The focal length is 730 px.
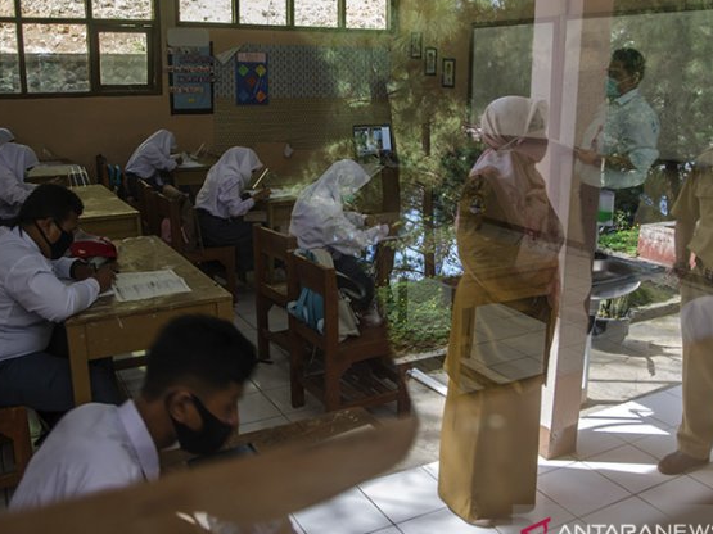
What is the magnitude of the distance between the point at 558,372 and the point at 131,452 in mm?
1419

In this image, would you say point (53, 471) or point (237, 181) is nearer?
point (53, 471)

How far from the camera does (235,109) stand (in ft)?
17.2

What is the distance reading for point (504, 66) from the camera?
2.04m

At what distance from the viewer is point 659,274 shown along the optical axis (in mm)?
2160

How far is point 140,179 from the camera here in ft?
13.7

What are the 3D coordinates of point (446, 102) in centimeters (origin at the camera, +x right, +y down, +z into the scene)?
(36, -66, 288)

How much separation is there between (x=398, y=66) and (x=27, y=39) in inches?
95.4

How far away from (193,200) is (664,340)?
269cm

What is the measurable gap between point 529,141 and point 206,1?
3883 millimetres

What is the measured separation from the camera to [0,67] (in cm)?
453

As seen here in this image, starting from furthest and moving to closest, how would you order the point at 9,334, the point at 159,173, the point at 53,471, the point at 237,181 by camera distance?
1. the point at 159,173
2. the point at 237,181
3. the point at 9,334
4. the point at 53,471

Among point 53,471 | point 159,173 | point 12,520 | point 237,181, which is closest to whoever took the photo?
point 12,520

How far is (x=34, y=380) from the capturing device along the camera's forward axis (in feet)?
5.78

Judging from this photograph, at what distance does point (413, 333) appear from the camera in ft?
8.27

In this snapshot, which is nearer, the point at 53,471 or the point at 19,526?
the point at 19,526

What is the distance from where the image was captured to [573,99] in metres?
1.77

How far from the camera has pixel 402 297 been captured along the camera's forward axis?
2.71 metres

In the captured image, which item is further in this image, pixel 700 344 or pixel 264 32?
pixel 264 32

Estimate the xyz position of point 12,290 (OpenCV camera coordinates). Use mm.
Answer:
(-799, 55, 1702)

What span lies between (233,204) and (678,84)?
2128mm

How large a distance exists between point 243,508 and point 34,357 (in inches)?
67.9

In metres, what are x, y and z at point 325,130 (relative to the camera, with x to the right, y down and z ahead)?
(-0.22, -0.96, 5.09)
